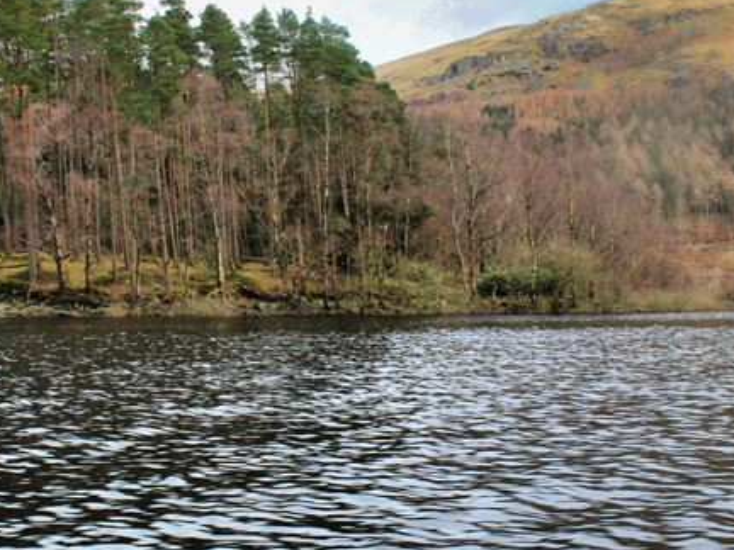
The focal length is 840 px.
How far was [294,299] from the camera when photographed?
73679 millimetres

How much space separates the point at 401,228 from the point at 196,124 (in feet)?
71.8

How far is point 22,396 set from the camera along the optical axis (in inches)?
983

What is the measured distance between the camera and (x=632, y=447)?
63.3 ft

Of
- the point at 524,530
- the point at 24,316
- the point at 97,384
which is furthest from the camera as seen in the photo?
the point at 24,316

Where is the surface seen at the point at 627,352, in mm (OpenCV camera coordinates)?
(12074, 3539, 41754)

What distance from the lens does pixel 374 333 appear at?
2025 inches

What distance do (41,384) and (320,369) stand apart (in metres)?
10.7

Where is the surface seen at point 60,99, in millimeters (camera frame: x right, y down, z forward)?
(-26517, -15205, 69618)

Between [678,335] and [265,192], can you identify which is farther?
[265,192]

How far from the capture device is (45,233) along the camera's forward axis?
69.7m

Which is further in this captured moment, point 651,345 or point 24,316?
point 24,316

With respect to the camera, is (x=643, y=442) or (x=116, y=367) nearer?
(x=643, y=442)

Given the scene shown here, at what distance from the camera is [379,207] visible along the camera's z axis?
7753 centimetres

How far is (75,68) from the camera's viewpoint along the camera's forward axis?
230ft

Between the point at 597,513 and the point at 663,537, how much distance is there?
1327mm

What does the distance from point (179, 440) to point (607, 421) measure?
10.8 m

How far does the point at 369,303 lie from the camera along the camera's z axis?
74.4 metres

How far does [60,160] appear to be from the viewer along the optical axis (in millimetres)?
68378

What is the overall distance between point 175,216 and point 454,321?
90.9ft

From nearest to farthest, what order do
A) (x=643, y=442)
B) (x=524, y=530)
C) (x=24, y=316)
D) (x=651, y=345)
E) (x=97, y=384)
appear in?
(x=524, y=530) → (x=643, y=442) → (x=97, y=384) → (x=651, y=345) → (x=24, y=316)

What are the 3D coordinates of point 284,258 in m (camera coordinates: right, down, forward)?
(-7.37, -1.45, 74.69)

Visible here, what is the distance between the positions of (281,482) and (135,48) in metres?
68.7
